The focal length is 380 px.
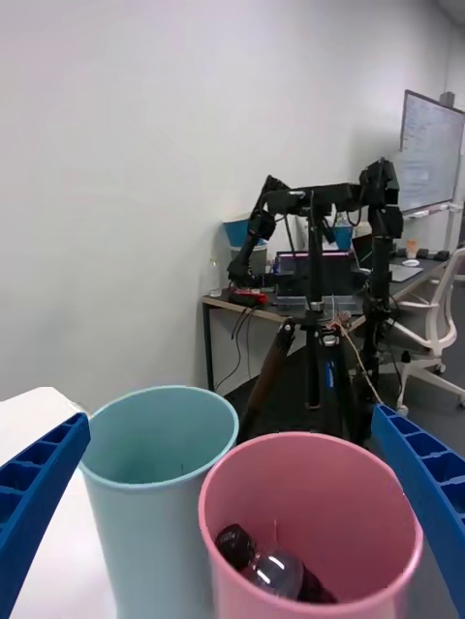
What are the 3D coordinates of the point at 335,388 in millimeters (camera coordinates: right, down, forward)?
(232, 165, 824)

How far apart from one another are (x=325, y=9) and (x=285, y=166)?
101.3 centimetres

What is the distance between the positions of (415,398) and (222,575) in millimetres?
2315

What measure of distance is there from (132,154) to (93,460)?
1.422 metres

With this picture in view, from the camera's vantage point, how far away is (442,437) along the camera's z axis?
1910 mm

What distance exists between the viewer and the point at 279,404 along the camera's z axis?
7.444 feet

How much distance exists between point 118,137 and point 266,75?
1.014m

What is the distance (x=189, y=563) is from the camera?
0.358 metres

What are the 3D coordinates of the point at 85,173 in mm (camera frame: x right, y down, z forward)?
(-538, -525, 1427)

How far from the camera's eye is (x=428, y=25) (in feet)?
11.308

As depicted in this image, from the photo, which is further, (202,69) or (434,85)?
(434,85)

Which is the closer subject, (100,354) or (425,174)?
(100,354)

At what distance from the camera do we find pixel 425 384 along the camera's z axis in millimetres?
2400

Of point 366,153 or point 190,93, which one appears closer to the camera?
point 190,93

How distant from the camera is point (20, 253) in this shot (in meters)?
1.313

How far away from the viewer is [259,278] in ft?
3.767

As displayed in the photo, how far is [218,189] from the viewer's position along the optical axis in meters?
1.918

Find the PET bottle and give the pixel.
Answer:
(277,574)
